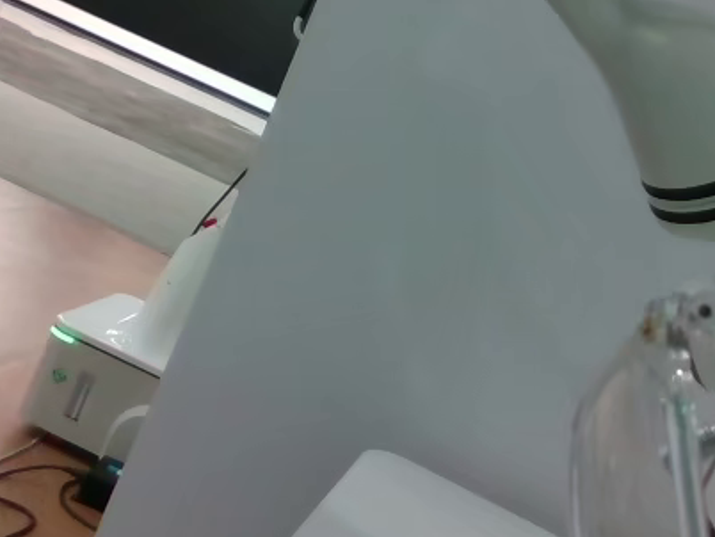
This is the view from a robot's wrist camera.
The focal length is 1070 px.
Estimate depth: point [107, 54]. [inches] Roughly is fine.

234 in.

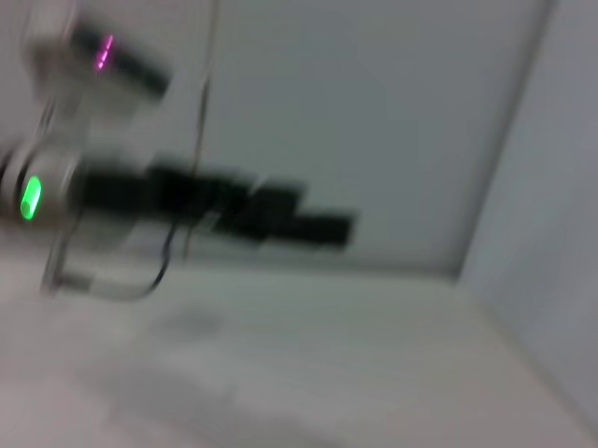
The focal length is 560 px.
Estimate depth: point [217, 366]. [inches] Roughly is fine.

22 in.

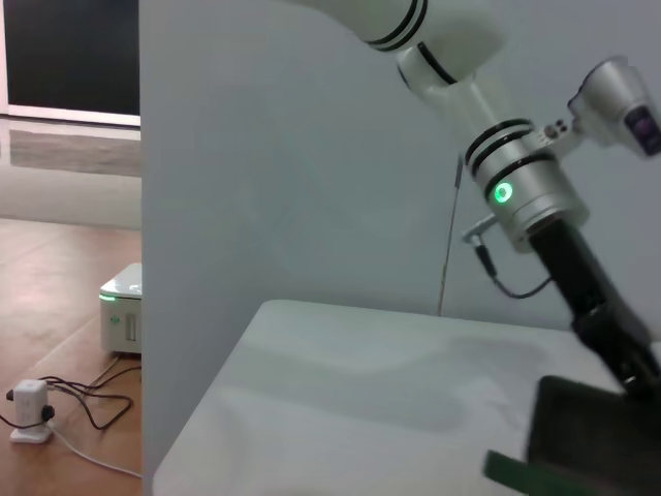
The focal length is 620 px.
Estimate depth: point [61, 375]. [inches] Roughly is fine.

91 in.

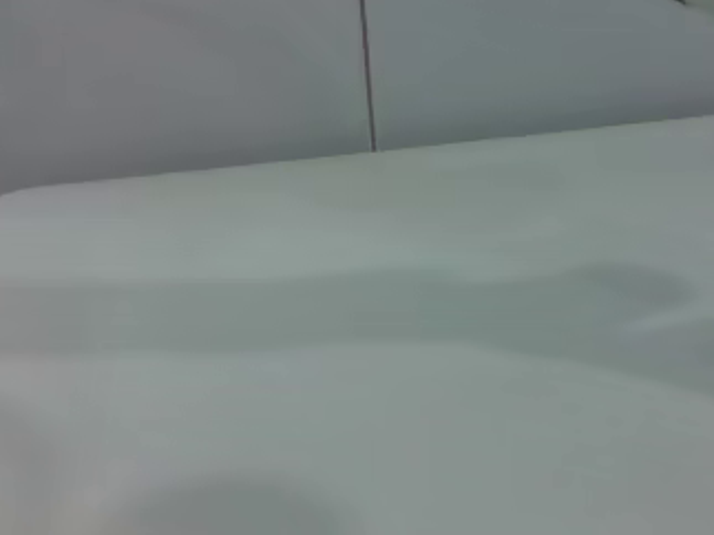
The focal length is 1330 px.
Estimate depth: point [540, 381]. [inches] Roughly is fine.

20 in.

